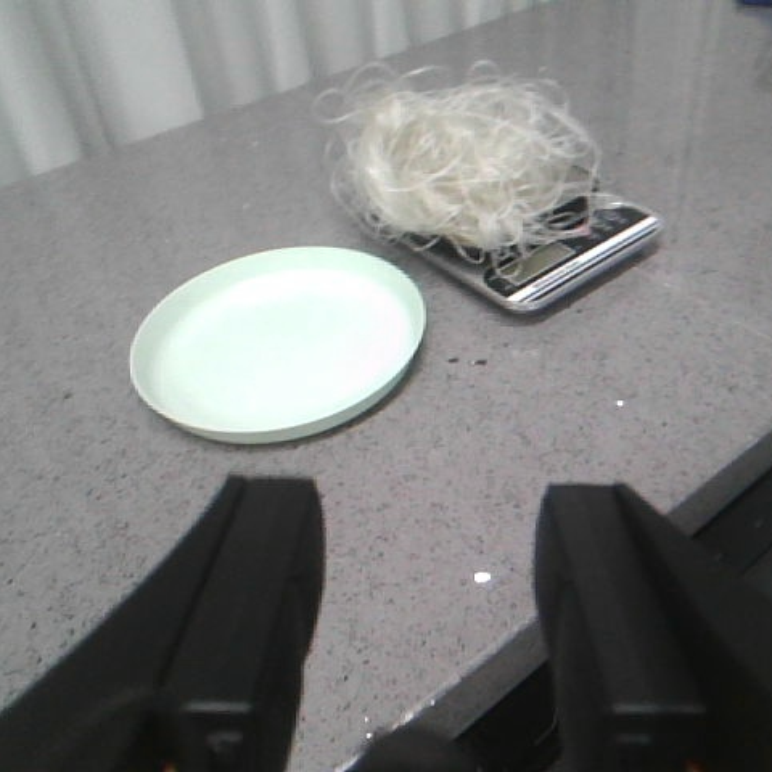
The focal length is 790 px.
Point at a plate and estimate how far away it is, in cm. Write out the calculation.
Location: (280, 344)
Edges: (130, 375), (424, 316)
Size in the image = sqrt((424 - 130)**2 + (375 - 316)**2) = 300 px
Physical size ~ 17.9 cm
Depth = focal length * physical size / size in the image = 790 * 17.9 / 300 = 47.1 cm
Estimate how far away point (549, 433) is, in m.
0.435
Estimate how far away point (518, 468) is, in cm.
41.7
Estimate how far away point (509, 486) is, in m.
0.408
